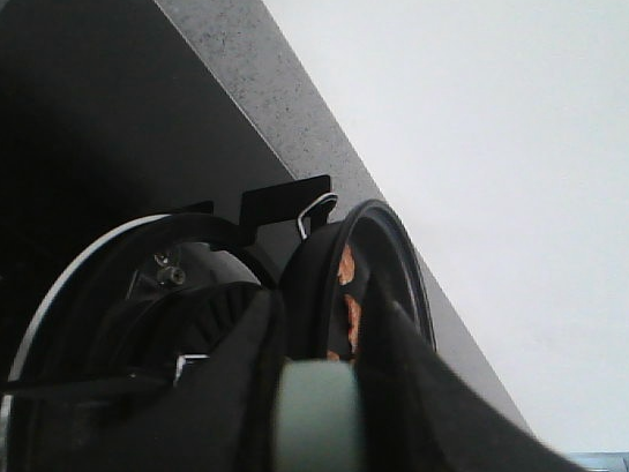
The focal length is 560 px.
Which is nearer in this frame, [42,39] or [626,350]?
[42,39]

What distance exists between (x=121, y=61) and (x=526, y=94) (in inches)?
11.46

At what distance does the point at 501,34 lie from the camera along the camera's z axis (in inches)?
14.79

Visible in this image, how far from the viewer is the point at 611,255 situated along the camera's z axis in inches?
22.27

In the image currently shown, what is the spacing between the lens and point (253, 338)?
3.89 inches

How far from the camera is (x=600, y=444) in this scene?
1060 mm

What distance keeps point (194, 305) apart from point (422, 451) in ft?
0.52

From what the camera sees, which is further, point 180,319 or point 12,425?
point 180,319

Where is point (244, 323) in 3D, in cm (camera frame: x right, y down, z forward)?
(-1.3, 1.6, 10.6)

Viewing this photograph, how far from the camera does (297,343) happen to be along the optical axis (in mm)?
207

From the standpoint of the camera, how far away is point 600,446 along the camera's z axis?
1.07 m

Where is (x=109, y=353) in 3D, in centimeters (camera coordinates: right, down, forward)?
(-6.9, 4.0, 19.7)

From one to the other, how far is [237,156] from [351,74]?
0.14 m

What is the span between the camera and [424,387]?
8.5cm

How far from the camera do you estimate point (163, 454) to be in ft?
0.21

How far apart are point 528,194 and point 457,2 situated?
0.21 meters

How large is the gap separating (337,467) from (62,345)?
5.32 inches

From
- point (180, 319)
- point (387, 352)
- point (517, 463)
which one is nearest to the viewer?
point (517, 463)

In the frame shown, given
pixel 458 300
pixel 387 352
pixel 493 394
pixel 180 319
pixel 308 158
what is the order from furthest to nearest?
pixel 493 394 > pixel 458 300 > pixel 308 158 > pixel 180 319 > pixel 387 352

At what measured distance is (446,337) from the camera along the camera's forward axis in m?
0.66

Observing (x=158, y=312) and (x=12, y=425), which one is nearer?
(x=12, y=425)

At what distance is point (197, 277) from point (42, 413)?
0.10 m

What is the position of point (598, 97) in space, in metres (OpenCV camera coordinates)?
(0.207, -0.101, 0.406)
